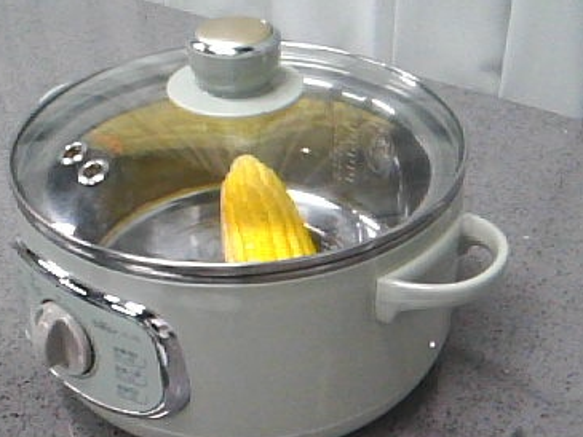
Input: With the gripper opened to 10 cm, will the pot @ x=202, y=353 fit between the fingers? Return a boolean.
Output: False
Input: depth from camera for the lid @ x=396, y=137
Report lengths in cm. Reply in plain English.
Output: The camera is 45.4 cm from the lid @ x=396, y=137.
Input: Compute the real length of the lid @ x=396, y=137. Report lengths in cm. Reply in plain English.
Output: It's about 23.4 cm long.
Input: Which is the far one, the pot @ x=202, y=353 or the corn @ x=262, y=222? Reply in plain English.
Output: Farther: the corn
Input: distance between the lid @ x=396, y=137 and the corn @ x=262, y=222? Report lengths in cm. Reply in plain English.
Output: About 9.4 cm apart.
